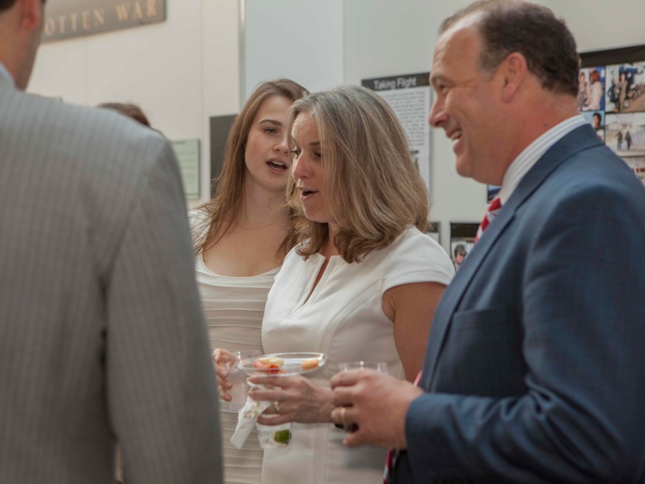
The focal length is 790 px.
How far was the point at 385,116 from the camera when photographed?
235 centimetres

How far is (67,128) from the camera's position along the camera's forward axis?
105 centimetres

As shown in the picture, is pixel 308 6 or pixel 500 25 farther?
pixel 308 6

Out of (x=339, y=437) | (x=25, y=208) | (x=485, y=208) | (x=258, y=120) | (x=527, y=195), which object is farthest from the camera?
(x=485, y=208)

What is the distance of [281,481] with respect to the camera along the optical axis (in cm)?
214

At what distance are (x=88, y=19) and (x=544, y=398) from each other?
177 inches

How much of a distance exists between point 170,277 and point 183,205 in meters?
0.10

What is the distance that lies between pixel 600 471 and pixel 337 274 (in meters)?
1.18

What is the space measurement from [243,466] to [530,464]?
1.53 m

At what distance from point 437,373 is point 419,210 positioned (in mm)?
1001

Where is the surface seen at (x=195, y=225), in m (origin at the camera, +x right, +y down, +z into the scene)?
(-0.48, -0.06, 2.97)

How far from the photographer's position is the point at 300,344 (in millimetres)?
2136

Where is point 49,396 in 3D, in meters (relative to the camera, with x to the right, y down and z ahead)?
(-0.36, 0.20, 1.04)

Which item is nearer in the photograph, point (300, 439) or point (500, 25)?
point (500, 25)

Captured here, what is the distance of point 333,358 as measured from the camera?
82.0 inches

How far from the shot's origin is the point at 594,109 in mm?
3051

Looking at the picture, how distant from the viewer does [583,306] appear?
1.13m

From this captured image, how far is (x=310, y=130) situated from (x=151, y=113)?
8.48 feet

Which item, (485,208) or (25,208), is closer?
(25,208)

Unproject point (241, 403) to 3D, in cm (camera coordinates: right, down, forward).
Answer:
(-21, 43, 208)

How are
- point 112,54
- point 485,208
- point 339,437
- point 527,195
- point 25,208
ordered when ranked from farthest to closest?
point 112,54 → point 485,208 → point 339,437 → point 527,195 → point 25,208

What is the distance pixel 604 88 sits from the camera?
3.04 meters

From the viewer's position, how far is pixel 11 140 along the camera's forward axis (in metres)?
1.03
